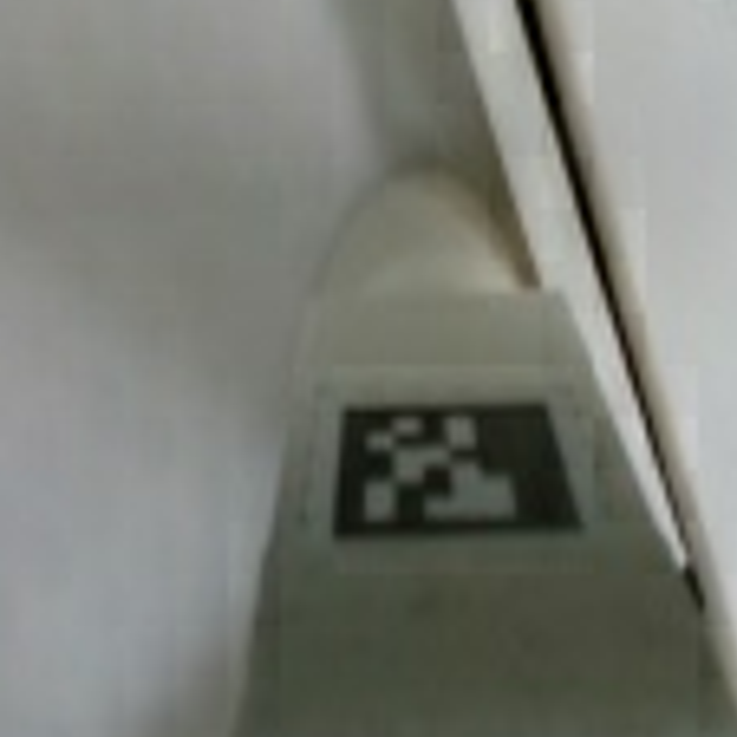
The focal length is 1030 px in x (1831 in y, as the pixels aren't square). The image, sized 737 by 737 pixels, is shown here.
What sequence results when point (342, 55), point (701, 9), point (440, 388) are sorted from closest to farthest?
point (440, 388) < point (701, 9) < point (342, 55)

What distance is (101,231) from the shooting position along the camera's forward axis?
0.515 ft

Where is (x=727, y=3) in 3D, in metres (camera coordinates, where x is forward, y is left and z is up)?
(0.125, -0.044, 0.025)

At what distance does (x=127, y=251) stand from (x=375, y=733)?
0.339 feet

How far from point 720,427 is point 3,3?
0.350 feet

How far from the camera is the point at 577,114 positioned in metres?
0.129

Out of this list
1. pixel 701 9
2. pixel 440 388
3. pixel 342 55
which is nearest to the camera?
pixel 440 388

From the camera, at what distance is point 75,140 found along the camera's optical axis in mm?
155

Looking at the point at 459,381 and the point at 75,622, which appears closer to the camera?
the point at 459,381

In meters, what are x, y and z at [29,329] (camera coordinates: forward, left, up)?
(0.160, 0.052, 0.003)

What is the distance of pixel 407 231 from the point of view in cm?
14.1

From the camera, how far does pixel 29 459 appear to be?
0.535 ft

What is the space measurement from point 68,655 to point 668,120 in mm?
105

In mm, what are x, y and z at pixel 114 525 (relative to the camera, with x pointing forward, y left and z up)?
(165, 40, -14)

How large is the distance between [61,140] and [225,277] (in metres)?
0.026

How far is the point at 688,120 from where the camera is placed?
128 mm

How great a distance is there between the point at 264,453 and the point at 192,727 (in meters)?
0.030

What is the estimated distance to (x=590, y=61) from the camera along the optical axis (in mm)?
127

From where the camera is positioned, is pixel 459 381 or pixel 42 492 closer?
pixel 459 381

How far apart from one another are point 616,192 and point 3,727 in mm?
110

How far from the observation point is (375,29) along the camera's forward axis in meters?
0.152

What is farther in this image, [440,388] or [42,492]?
[42,492]

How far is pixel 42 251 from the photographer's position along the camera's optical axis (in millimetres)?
158
